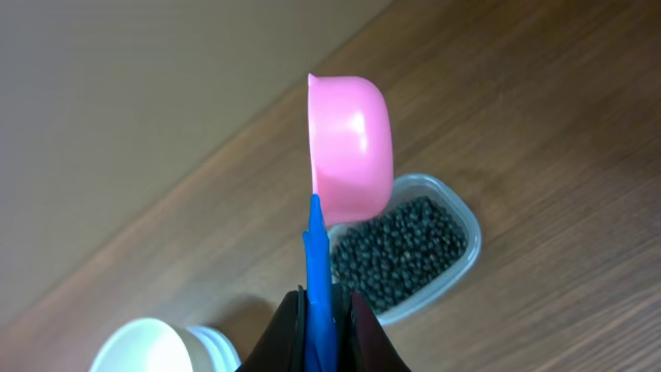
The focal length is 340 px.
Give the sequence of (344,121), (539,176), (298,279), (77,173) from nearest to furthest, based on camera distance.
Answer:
(344,121) → (539,176) → (298,279) → (77,173)

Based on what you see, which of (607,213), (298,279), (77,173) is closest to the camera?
(607,213)

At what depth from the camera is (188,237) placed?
55.3 cm

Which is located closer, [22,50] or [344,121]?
[344,121]

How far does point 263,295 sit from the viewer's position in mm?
462

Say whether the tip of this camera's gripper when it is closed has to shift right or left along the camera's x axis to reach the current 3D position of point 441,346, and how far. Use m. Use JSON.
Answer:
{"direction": "right", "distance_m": 0.123}

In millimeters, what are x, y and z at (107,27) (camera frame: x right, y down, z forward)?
(-254, -183, 384)

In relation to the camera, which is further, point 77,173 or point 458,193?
point 77,173

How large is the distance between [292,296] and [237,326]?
0.426m

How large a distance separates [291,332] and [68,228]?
0.660m

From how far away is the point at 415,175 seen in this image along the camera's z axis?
1.172 feet

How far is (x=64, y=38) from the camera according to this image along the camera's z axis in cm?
37.2

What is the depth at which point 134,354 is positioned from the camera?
42.2cm

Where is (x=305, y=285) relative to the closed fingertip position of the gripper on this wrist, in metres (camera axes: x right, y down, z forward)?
(-0.029, 0.098, 0.350)

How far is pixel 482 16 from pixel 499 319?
0.414 metres

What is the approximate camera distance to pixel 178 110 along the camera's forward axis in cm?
50.6

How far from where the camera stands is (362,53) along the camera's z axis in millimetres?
549

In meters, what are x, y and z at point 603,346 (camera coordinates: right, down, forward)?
(0.255, 0.149, 0.306)

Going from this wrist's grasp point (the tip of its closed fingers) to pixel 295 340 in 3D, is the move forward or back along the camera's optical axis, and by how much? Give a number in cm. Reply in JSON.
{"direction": "back", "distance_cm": 2.7}

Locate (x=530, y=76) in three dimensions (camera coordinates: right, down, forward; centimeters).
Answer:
(26.0, -13.9, 42.5)

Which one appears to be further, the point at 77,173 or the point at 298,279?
the point at 77,173

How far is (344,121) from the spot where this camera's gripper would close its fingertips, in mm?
69

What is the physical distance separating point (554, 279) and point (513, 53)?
29.4cm

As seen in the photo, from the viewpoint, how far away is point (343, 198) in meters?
0.134

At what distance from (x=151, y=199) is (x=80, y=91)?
0.240 m

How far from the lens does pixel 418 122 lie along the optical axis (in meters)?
0.464
